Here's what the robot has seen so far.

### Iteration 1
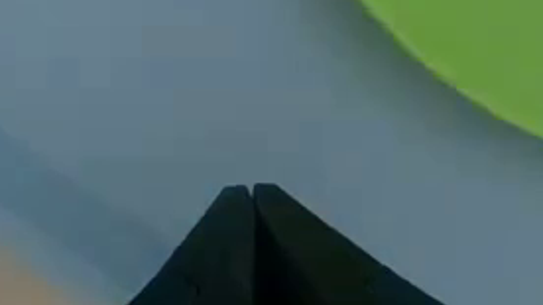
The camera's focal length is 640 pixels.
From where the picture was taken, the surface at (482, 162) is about 200 mm away.

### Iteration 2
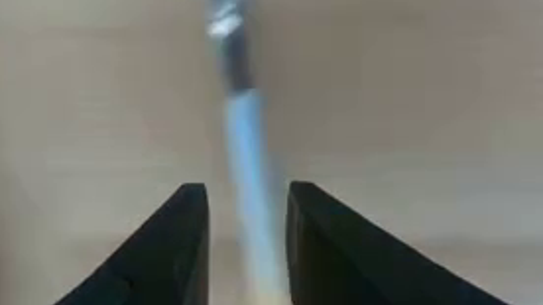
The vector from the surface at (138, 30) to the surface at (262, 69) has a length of 24 mm.
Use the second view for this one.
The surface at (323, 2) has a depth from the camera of 112 mm.
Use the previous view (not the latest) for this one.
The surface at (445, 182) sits 198 mm from the camera.

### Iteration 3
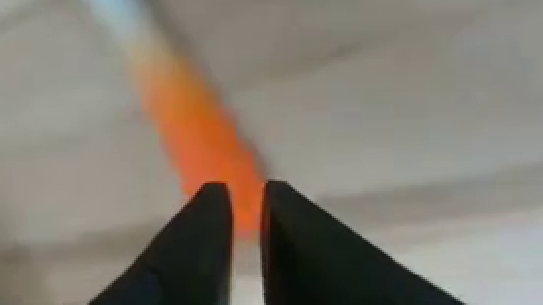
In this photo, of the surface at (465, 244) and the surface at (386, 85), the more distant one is the surface at (465, 244).
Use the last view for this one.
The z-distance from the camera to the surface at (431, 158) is 124 mm.

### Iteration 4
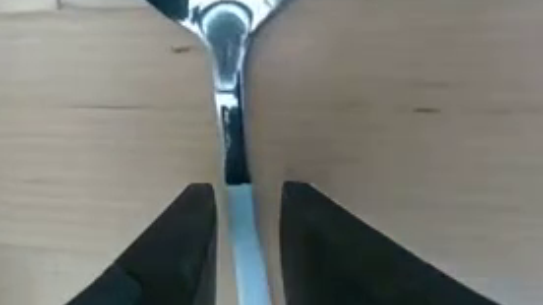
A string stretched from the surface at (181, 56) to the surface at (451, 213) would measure 49 mm.
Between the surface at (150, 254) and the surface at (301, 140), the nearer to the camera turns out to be the surface at (150, 254).

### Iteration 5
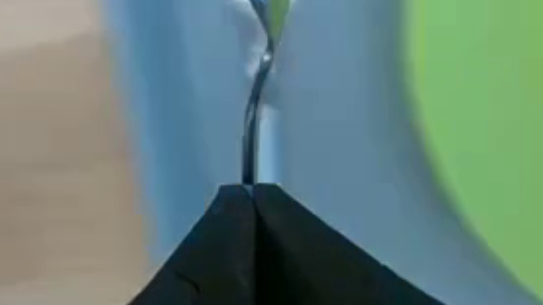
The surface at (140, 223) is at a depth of 253 mm.

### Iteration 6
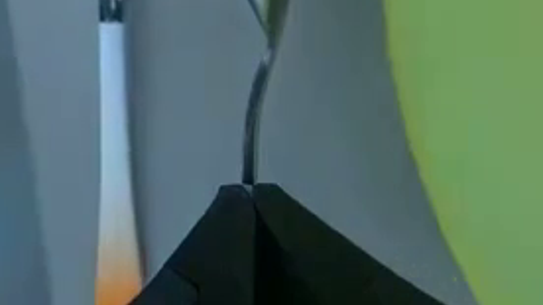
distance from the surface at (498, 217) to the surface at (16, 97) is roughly 100 mm
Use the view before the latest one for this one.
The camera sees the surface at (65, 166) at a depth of 249 mm.
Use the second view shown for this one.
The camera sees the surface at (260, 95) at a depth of 120 mm.
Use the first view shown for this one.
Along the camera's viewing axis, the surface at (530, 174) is 204 mm out.
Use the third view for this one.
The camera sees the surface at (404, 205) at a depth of 131 mm.
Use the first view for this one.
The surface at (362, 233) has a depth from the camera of 194 mm.
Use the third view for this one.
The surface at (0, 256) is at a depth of 147 mm.
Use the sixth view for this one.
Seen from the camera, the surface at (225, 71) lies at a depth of 131 mm.
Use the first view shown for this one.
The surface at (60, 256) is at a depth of 173 mm.
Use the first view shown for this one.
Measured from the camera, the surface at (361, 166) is 192 mm away.
